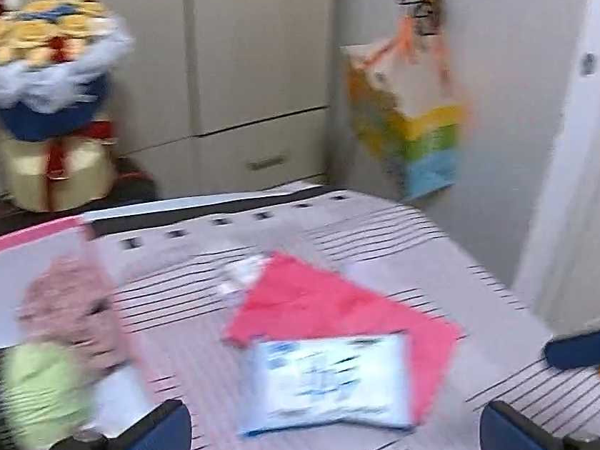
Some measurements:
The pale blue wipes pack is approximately 66 mm in width.
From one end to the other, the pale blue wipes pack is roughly 126 mm.
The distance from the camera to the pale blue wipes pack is 399 mm.
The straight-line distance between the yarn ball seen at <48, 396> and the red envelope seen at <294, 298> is 222 mm.
